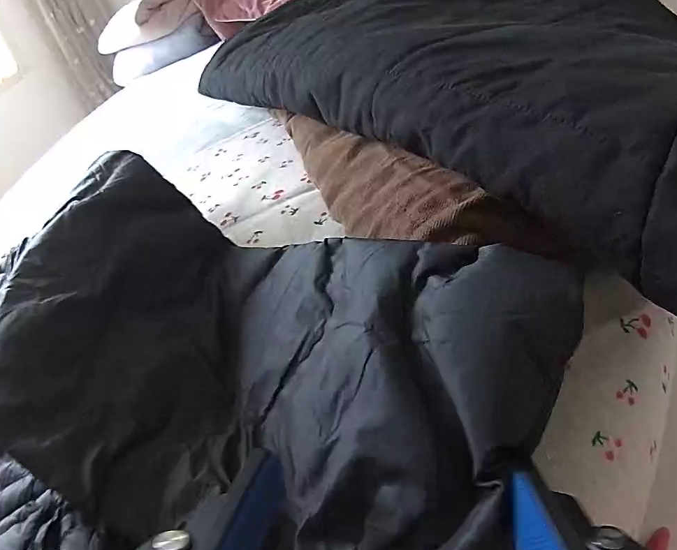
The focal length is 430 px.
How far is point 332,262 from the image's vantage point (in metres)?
0.173

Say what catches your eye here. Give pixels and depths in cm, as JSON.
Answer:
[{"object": "brown garment", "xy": [390, 181], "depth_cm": 19.3}]

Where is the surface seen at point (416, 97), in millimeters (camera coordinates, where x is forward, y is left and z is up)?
(173, -31, 77)

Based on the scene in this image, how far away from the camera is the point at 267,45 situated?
1.095 ft

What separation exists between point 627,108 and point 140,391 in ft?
0.728

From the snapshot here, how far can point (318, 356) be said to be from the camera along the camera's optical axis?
0.479 ft

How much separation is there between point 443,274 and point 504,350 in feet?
0.120

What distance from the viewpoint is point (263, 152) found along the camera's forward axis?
15.08 inches

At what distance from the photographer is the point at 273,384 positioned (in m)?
0.156

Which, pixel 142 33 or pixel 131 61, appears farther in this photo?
pixel 131 61

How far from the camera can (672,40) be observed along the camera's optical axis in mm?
193

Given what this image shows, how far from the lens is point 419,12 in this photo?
24.5 cm

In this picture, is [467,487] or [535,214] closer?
[467,487]

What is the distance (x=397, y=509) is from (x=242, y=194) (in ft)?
0.917

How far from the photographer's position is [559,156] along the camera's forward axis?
12.3 cm

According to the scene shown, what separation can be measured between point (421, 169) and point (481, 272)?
72 mm

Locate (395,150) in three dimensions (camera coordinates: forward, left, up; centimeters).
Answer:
(20.6, -2.6, 6.2)

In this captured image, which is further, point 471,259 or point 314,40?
point 314,40
